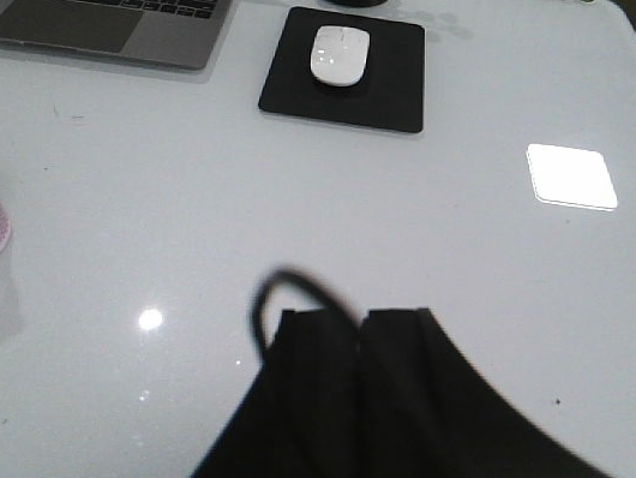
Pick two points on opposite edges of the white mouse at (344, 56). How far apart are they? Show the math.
Physical span ≈ 5.6 cm
Endpoints: (311, 52), (364, 59)
Span in the image = √((364 − 311)² + (59 − 52)²) = 53 px
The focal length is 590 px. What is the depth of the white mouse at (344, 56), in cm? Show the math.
Depth = focal length × physical span / span in the image = 590 × 5.6 / 53 = 62.3 cm
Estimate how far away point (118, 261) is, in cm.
43.5
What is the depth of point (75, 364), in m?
0.377
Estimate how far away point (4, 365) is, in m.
0.371
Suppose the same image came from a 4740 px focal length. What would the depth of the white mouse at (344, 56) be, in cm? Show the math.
Depth = focal length × physical span / span in the image = 4740 × 5.6 / 53 = 500.8 cm
